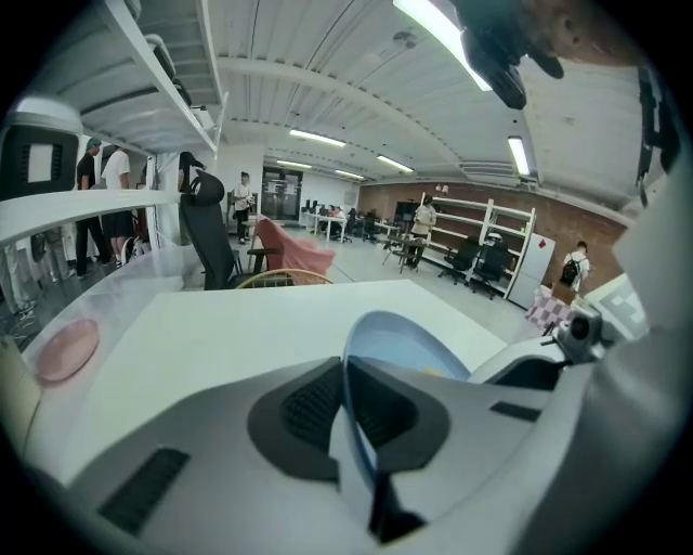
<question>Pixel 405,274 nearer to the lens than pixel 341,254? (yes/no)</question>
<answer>Yes</answer>
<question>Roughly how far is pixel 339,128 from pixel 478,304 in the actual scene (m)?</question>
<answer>Approximately 4.45 m</answer>
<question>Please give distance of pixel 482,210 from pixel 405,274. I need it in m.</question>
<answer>Approximately 2.82 m</answer>
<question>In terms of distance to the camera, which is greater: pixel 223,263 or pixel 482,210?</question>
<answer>Pixel 482,210</answer>
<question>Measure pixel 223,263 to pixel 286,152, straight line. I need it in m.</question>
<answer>Approximately 5.43 m</answer>
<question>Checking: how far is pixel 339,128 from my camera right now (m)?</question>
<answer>Approximately 2.80 m</answer>
